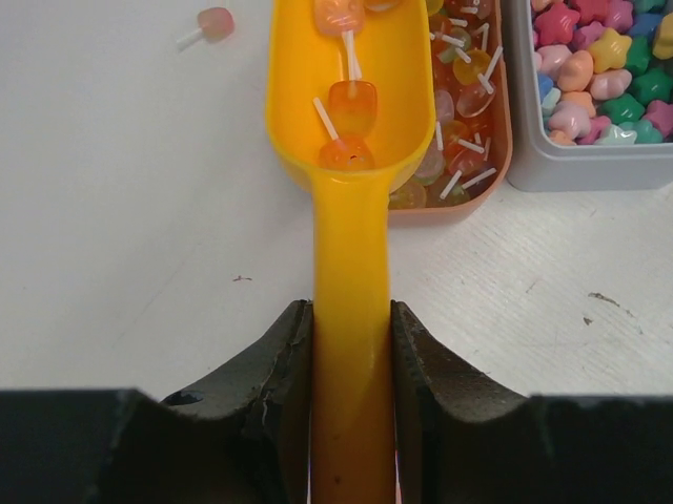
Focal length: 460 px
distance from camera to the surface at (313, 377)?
11.8 cm

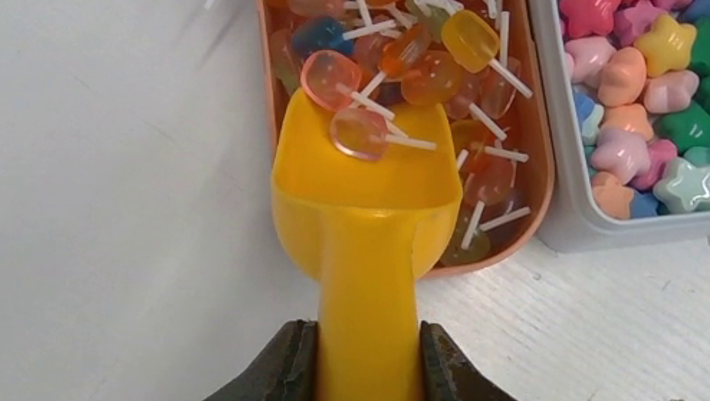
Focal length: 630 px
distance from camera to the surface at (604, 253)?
26.1 cm

